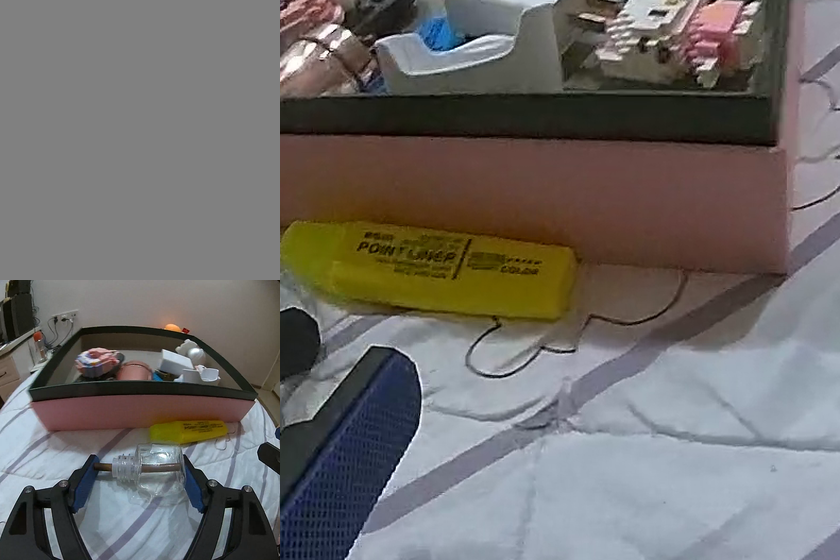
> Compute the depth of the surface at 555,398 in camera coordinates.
15.9 centimeters
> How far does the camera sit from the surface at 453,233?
19.0 centimeters
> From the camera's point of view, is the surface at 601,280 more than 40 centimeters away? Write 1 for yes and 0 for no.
0
